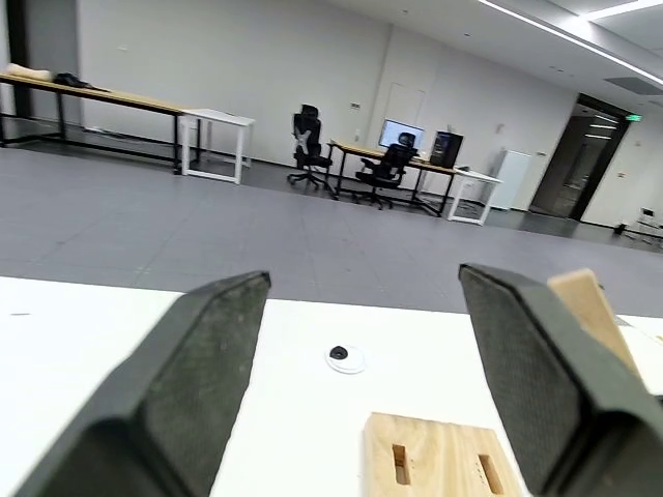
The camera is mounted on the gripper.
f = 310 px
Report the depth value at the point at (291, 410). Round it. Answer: The camera is 0.33 metres from the point at (291, 410).
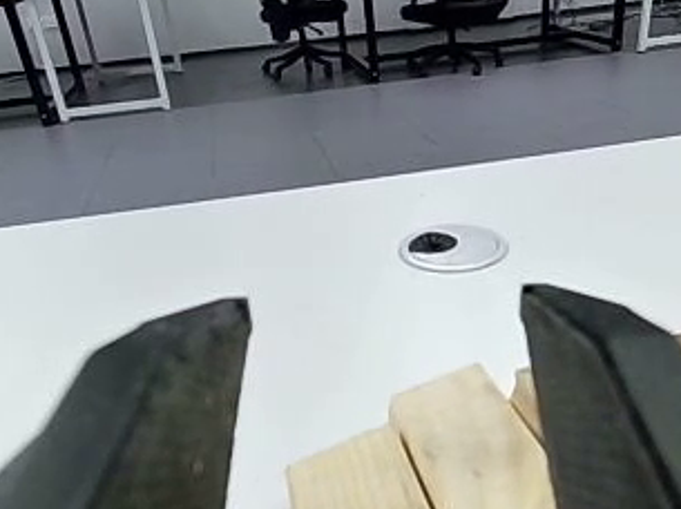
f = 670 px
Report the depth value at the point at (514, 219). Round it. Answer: The camera is 0.41 metres from the point at (514, 219).
